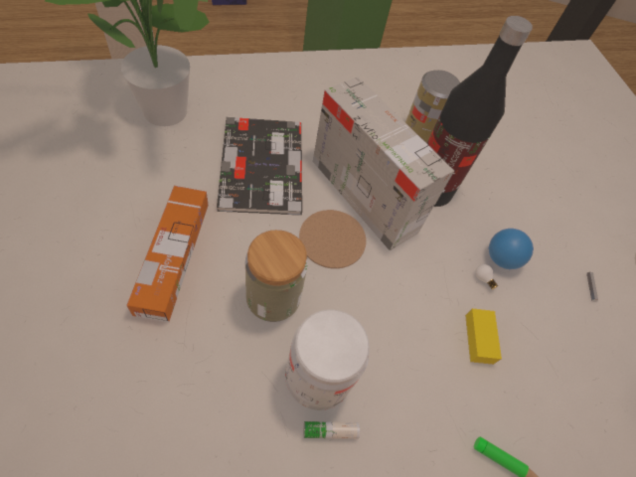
the block located at (x=483, y=336) depth (from camera) ... 24.2 inches.
the spot at (x=296, y=248) distance from viewpoint ... 21.1 inches.
the box located at (x=169, y=255) camera range ... 24.0 inches.
Distance (the block located at (x=483, y=336), the bulb located at (x=486, y=275)) ... 3.8 inches.
closer: the spot at (x=334, y=260) or the jar located at (x=275, y=274) ... The jar located at (x=275, y=274).
